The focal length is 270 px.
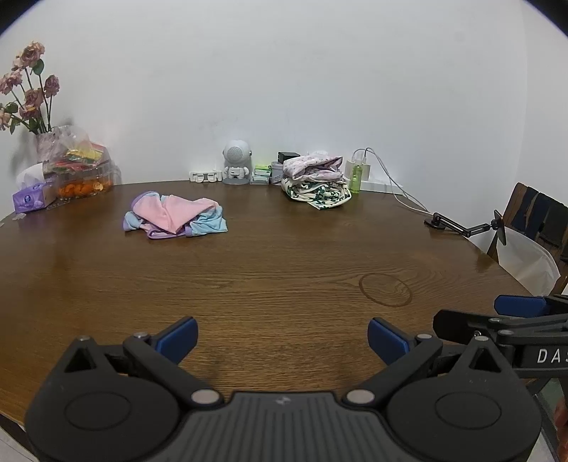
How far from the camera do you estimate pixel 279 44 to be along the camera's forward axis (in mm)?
623

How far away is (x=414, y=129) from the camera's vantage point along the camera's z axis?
785 millimetres

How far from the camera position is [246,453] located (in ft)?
0.136

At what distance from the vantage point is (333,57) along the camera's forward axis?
653 millimetres

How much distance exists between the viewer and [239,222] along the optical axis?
0.505 metres

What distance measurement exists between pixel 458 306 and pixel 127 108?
3.312 ft

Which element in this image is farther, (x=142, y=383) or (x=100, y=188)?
(x=100, y=188)

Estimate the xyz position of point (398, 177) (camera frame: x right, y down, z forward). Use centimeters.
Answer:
(41.8, -29.0, 87.4)

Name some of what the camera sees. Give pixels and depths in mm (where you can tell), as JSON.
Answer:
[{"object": "green spray bottle", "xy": [356, 176], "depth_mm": 767}, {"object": "wooden table", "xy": [284, 269], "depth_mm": 369}, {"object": "purple tissue box", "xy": [29, 199]}, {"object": "black jointed holder", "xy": [467, 232], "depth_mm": 560}]

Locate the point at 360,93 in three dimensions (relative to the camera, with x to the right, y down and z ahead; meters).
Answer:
(0.248, -0.533, 0.721)

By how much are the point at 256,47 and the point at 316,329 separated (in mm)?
811

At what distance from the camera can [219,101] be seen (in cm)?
69.9

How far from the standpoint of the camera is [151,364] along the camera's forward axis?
0.073 m

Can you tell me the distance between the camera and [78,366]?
67 mm

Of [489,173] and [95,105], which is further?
[489,173]

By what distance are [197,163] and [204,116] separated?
0.515 feet

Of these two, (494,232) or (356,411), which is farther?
(494,232)

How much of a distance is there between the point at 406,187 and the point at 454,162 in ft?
0.855
